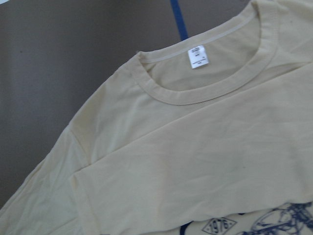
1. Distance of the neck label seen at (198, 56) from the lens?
Roughly 28.6 cm from the viewpoint.
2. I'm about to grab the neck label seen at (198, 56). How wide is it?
Approximately 2.1 cm.
